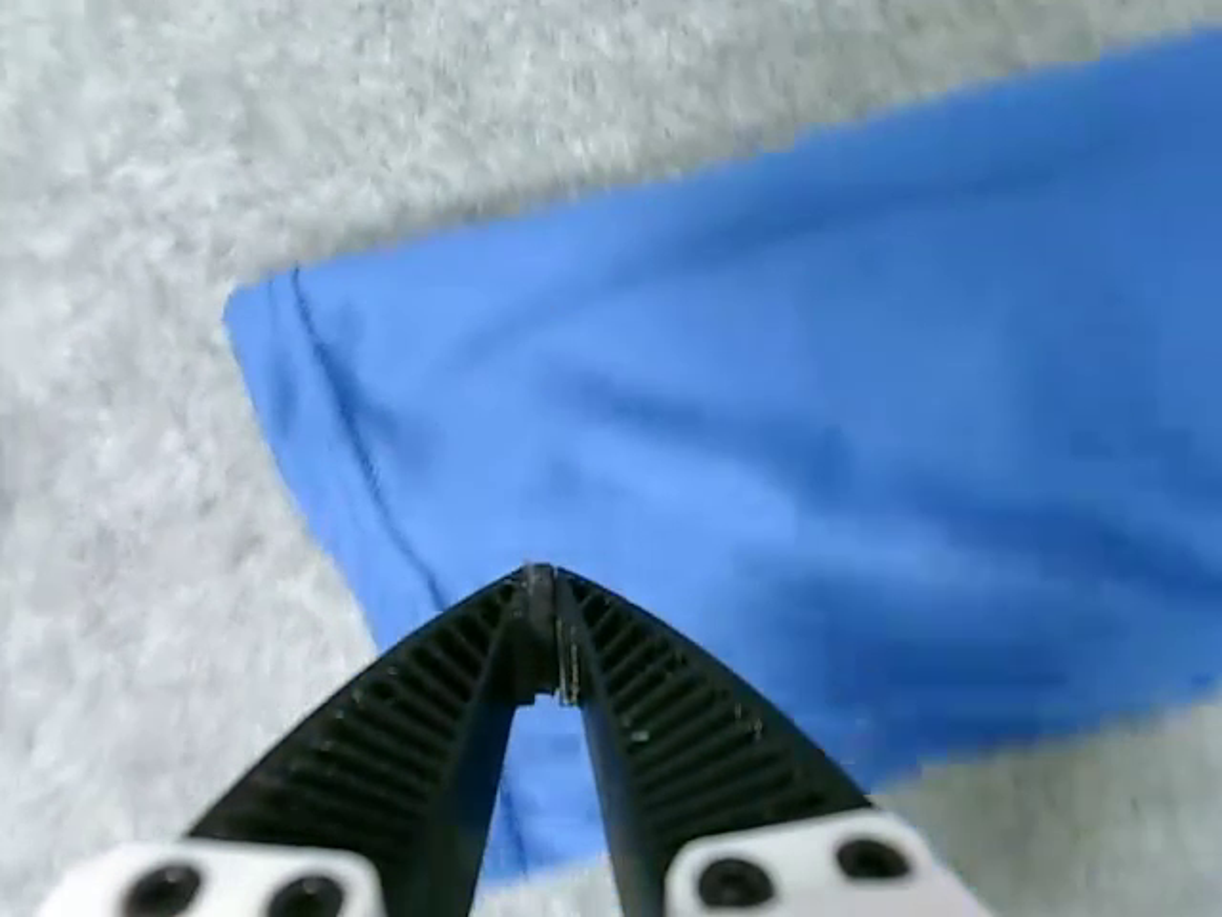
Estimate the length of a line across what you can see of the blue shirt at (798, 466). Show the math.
Real size: about 15.1 cm
Edges: (720, 167), (882, 783)
Size in the image = sqrt((882 - 720)^2 + (783 - 167)^2) = 637 px
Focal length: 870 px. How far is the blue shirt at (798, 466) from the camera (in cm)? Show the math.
Distance from the camera = focal length * real size / size in the image = 870 * 15.1 / 637 = 20.6 cm
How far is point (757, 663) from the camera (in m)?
0.210
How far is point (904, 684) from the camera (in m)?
0.207
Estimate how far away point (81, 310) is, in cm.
19.6
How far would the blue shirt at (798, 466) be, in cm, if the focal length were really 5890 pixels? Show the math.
Distance from the camera = focal length * real size / size in the image = 5890 * 15.1 / 637 = 139.6 cm
